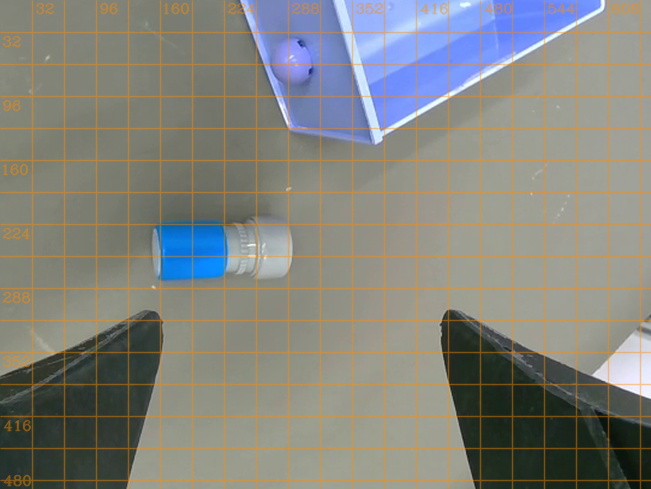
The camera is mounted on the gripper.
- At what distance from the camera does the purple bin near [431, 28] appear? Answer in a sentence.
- In camera coordinates, the purple bin near [431, 28] has a depth of 28.4 centimeters.
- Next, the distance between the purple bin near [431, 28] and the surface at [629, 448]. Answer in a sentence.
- Going straight from the purple bin near [431, 28] to the surface at [629, 448] covers 27.1 centimeters.
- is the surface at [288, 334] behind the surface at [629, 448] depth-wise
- Yes
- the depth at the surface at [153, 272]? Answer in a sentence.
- The surface at [153, 272] lies at roughly 23.3 centimeters from the camera.
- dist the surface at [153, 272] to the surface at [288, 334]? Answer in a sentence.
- The Euclidean distance from the surface at [153, 272] to the surface at [288, 334] measures 9.1 centimeters.
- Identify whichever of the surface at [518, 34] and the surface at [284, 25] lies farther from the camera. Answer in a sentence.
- Between the surface at [518, 34] and the surface at [284, 25], the object deeper in the scene is the surface at [518, 34].
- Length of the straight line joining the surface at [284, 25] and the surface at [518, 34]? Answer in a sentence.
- The surface at [518, 34] lies at a distance from the surface at [284, 25] of about 13.8 centimeters.
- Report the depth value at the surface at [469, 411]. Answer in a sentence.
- The range from the camera to the surface at [469, 411] is 12.4 centimeters.
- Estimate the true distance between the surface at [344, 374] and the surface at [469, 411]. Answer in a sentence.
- The Euclidean distance from the surface at [344, 374] to the surface at [469, 411] measures 19.5 centimeters.
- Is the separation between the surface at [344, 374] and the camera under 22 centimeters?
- No
